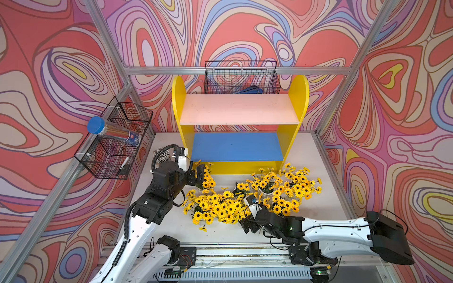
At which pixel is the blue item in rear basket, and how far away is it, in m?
(255, 89), 0.878 m
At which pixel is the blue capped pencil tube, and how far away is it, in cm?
(96, 125), 64.0 cm
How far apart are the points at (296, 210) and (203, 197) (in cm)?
41.3
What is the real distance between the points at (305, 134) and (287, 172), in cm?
52.1
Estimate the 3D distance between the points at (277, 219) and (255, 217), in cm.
7.5
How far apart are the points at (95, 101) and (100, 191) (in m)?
0.387
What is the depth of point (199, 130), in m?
1.249
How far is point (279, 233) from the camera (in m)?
0.588
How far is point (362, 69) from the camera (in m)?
0.864
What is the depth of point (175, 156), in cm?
56.6
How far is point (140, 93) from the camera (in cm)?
101.8
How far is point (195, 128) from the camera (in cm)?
124.0
